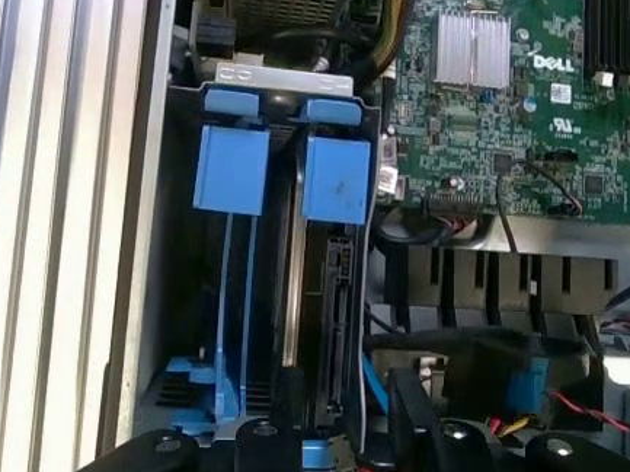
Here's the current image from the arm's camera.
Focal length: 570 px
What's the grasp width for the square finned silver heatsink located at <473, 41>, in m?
0.043 metres
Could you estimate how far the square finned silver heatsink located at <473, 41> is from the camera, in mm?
326 millimetres
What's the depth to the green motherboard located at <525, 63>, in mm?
337 millimetres
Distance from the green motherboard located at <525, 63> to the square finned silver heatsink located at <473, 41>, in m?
0.038 metres
